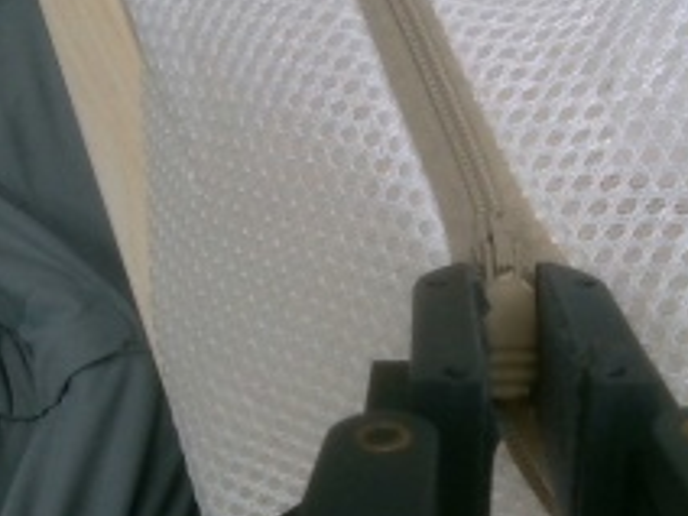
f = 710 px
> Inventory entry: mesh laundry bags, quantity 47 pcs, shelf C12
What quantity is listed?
The listed quantity is 47 pcs.
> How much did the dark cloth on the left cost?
Can't tell from the photo.
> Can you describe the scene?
A dark gripper is holding a beige zipper pull on a white mesh fabric item. The item lies on a light wood-like surface, and some dark grey-green cloth is visible on the left.
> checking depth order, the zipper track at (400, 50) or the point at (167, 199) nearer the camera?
The zipper track at (400, 50).
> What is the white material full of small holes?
It is a mesh fabric with a zipper running through it.
